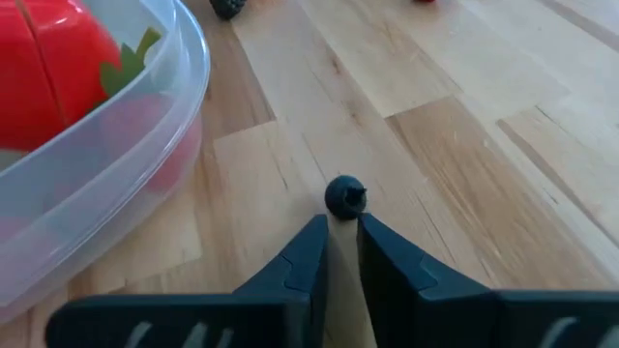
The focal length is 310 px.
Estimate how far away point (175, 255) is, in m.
0.10
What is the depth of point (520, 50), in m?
0.16
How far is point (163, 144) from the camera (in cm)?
8.3
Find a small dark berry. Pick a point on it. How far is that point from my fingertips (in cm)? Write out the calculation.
Where the fingertips would meet: at (346, 229), depth: about 10.9 cm
Small dark berry: at (344, 193), depth: about 10.9 cm
Ahead = object depth - fingertip depth = 10.9 - 10.9 = 0.0 cm
Right of the fingertips: about -0.1 cm
Down from the fingertips: about -1.2 cm
Distance = sqrt(ahead^2 + right^2 + down^2) = sqrt(0.0^2 + (-0.1)^2 + (-1.2)^2) = 1.2 cm
